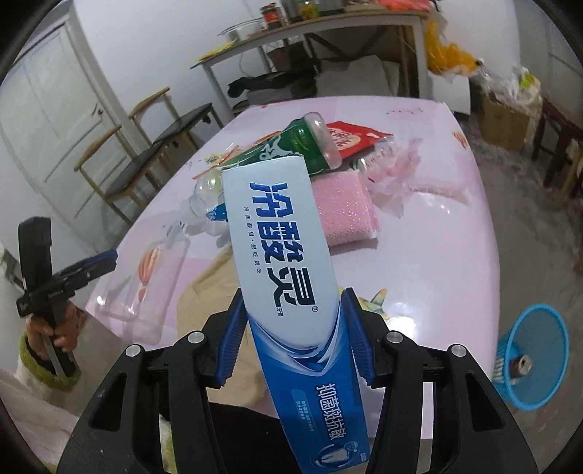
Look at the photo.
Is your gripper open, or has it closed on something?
Closed around an object
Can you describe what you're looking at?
I see a black gripper in front of a tall blue and white container with large dark lettering, with a pale table full of assorted items behind it, chairs to the left and a blue basket on the floor to the right.
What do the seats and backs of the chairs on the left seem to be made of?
Probably wood
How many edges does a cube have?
A cube has twelve edges.
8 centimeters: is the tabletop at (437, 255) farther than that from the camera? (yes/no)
yes
